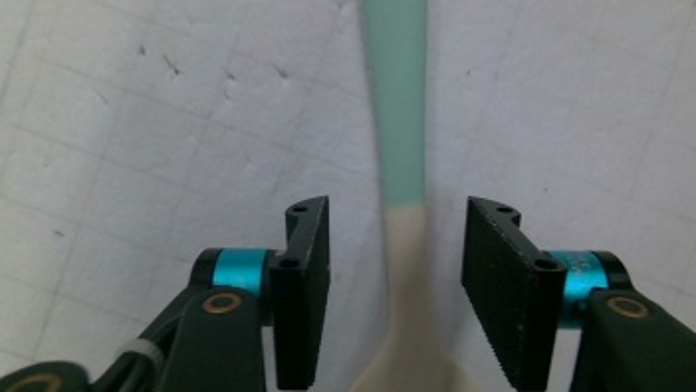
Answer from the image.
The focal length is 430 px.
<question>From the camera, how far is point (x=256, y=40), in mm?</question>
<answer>122 mm.</answer>
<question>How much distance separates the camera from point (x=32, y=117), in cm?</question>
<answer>12.1 cm.</answer>
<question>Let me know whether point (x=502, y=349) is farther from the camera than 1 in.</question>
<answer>Yes.</answer>
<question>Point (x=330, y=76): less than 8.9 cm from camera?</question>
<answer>No.</answer>
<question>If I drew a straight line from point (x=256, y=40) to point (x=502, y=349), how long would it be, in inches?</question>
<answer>3.9 in.</answer>
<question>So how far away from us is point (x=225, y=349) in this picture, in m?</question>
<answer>0.056 m.</answer>
